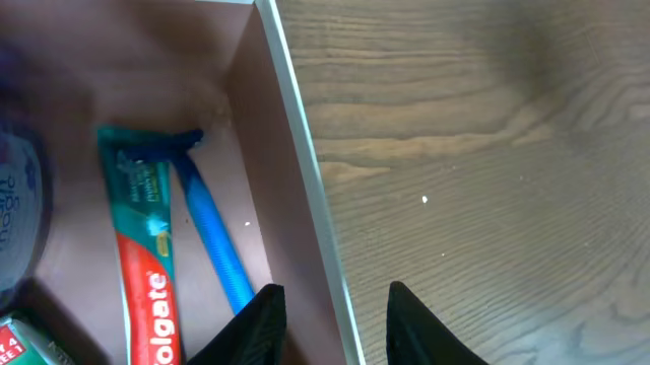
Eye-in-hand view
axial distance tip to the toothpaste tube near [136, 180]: 8 centimetres
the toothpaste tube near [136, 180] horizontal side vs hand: left
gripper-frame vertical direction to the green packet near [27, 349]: down
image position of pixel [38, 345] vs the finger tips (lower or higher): lower
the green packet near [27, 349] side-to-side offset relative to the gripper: left 11 centimetres
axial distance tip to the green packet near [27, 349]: 1 centimetre
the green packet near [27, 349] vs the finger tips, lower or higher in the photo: lower
